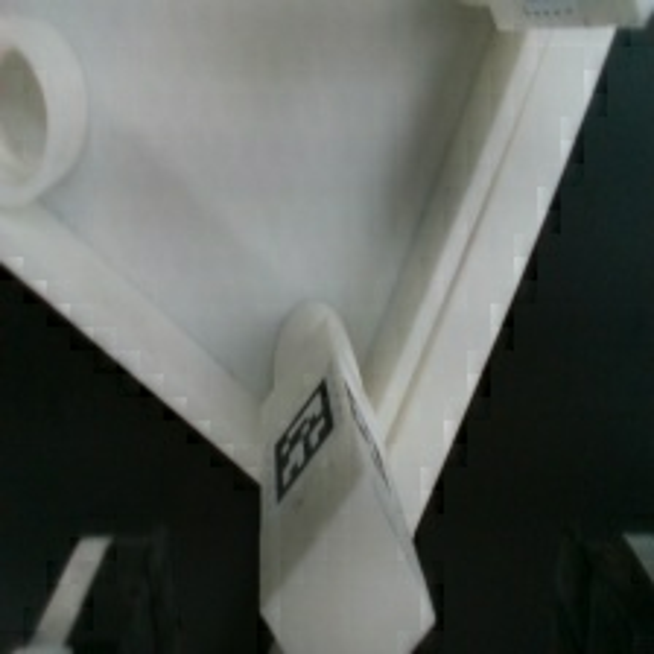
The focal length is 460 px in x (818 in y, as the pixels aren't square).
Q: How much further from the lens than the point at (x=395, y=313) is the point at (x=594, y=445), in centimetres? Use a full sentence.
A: The depth of the point at (x=594, y=445) exceeds that of the point at (x=395, y=313) by 4.0 cm.
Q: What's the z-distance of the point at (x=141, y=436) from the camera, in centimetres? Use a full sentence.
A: From where the picture was taken, the point at (x=141, y=436) is about 18.8 cm away.
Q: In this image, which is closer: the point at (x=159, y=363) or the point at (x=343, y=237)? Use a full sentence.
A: Depth-wise, of the point at (x=159, y=363) and the point at (x=343, y=237), the nearer is the point at (x=159, y=363).
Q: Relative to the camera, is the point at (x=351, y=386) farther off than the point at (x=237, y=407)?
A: no
